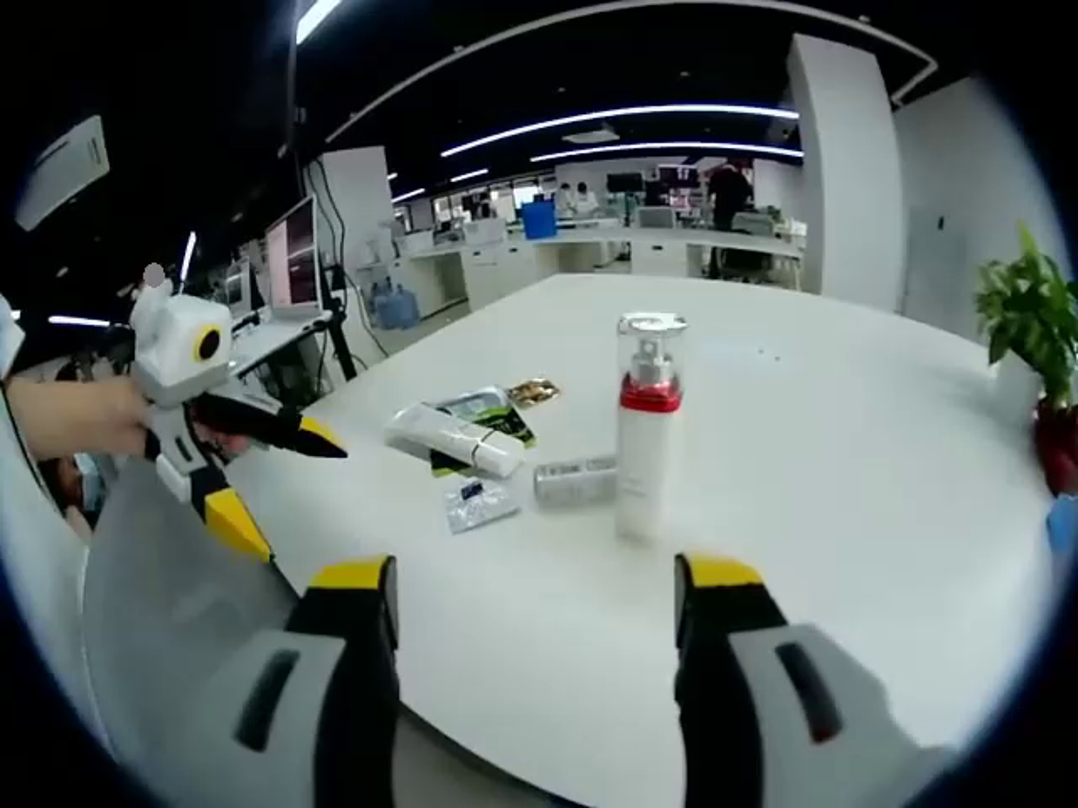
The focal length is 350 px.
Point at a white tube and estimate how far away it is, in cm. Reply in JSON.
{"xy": [480, 446], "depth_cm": 34.3}
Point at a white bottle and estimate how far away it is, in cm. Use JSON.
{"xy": [649, 408], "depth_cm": 19.5}
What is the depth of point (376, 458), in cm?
39.2
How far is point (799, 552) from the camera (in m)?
0.202
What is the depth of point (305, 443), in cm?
23.3
